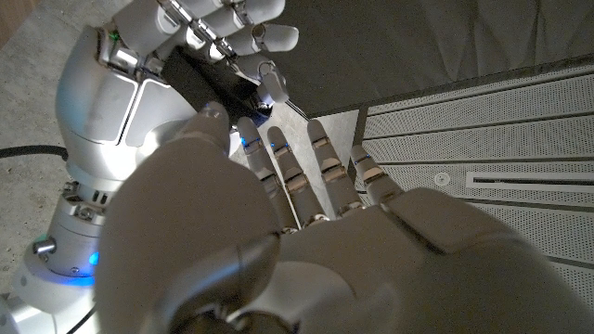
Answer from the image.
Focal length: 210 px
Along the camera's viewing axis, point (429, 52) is 0.540 meters out.
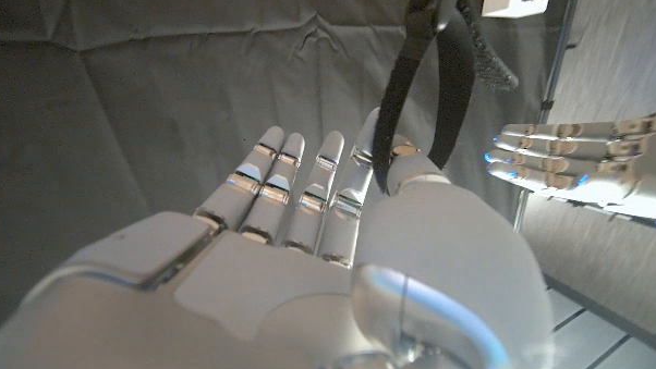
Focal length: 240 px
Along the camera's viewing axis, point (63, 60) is 0.376 meters out.
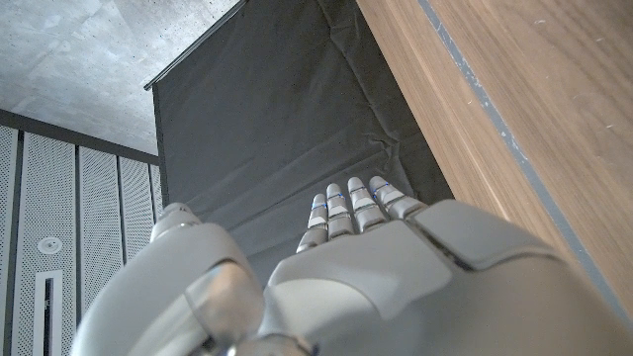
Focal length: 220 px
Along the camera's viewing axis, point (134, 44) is 0.953 meters out.
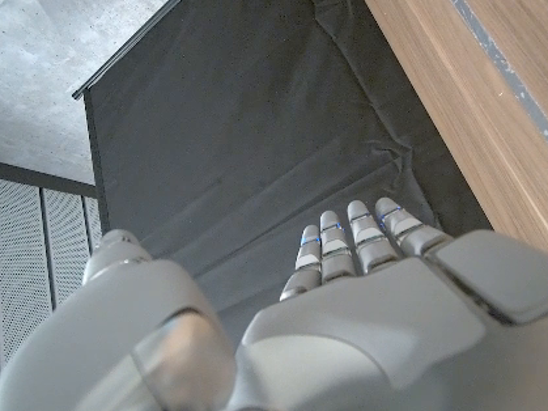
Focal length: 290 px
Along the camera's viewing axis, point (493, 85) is 0.283 meters out.
